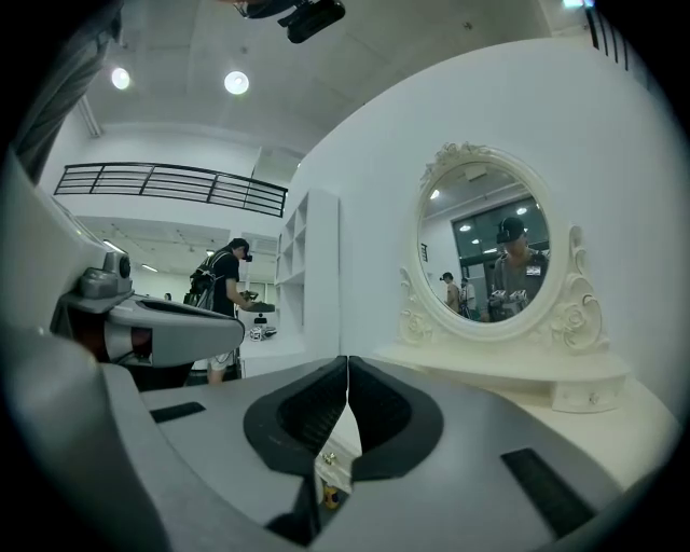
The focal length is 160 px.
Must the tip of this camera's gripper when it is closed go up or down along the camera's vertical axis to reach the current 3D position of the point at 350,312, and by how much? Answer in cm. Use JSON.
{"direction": "down", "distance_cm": 14.8}

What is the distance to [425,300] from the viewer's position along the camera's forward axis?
556mm

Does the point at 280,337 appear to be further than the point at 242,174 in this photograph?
No

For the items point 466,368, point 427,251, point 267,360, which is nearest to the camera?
point 466,368

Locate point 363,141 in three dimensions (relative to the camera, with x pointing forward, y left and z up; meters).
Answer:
(1.012, -0.122, 1.026)

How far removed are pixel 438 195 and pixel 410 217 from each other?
14.5cm

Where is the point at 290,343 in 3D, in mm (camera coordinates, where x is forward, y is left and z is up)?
(1080, 402, -456)

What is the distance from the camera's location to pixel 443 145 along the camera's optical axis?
47.8 cm

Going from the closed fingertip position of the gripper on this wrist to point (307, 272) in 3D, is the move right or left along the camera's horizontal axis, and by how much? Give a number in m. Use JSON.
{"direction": "left", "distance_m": 0.239}

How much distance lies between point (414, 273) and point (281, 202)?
3513 mm

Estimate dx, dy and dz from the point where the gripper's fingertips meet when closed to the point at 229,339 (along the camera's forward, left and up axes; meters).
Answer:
(-0.009, 0.076, 0.011)

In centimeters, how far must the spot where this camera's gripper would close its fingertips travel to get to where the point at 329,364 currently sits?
1.2

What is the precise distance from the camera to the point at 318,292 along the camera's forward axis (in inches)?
40.10

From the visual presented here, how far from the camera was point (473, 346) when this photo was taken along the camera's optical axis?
400 millimetres

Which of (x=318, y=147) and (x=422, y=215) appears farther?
(x=318, y=147)

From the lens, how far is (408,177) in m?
0.680

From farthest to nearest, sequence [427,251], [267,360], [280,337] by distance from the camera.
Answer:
[280,337]
[267,360]
[427,251]

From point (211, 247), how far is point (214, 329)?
457.5 cm

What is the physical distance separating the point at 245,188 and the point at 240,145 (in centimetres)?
160.1

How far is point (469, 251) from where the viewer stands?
1.560 feet

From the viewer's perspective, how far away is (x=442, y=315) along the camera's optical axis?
49.7 centimetres

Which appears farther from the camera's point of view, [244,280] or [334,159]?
[244,280]

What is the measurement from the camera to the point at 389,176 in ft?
2.559

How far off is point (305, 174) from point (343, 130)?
1036 millimetres

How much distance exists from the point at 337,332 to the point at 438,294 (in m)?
0.704

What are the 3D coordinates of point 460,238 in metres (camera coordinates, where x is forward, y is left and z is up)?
(0.502, -0.399, 0.141)

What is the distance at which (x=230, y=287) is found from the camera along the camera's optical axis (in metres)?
1.161
